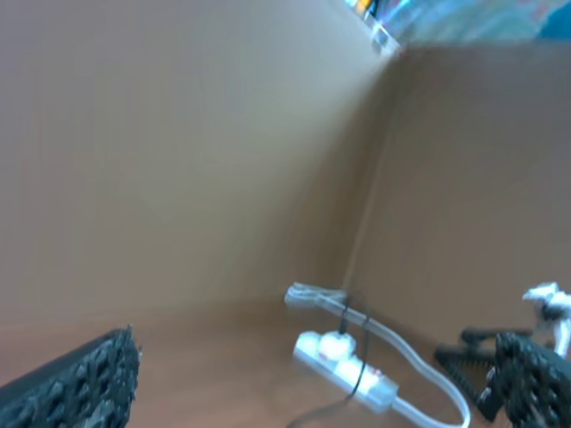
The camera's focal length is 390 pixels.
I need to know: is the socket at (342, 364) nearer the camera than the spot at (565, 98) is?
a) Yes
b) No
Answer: a
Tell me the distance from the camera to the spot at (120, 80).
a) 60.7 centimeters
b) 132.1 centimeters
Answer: a
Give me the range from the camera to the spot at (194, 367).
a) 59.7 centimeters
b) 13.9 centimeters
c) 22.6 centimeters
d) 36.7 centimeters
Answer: a
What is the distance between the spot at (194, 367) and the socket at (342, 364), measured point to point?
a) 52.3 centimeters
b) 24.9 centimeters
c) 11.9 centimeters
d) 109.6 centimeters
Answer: b
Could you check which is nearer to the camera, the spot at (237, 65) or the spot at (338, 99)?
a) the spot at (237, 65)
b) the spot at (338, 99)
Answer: a
